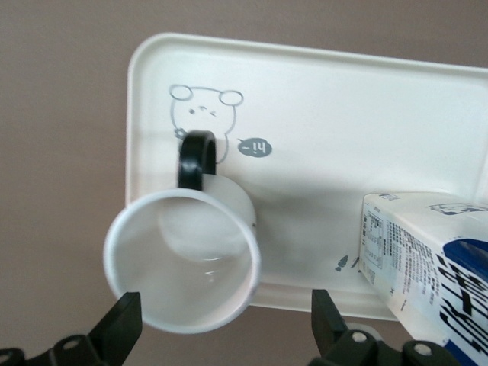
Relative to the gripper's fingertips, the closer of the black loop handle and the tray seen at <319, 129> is the black loop handle.
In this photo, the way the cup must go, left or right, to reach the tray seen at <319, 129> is right.
